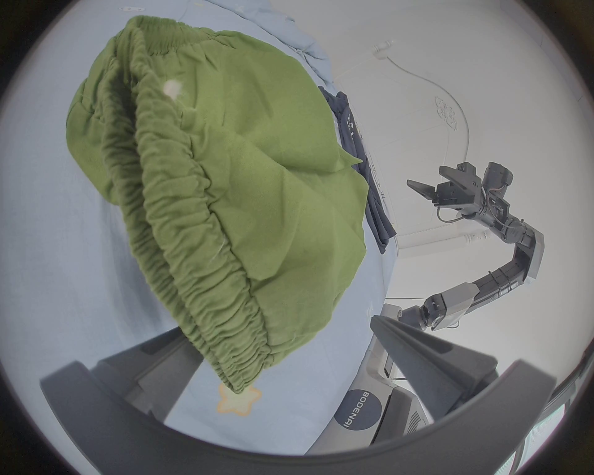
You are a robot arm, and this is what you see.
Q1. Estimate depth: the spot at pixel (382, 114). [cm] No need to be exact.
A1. around 76 centimetres

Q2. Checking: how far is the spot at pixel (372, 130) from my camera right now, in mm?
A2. around 821 millimetres

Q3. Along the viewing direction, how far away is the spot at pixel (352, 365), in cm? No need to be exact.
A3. around 21 centimetres

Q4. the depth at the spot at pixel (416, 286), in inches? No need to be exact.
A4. around 21 inches

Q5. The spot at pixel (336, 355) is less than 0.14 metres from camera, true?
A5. no

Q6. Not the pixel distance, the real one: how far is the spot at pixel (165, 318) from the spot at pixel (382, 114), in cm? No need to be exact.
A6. around 121 centimetres

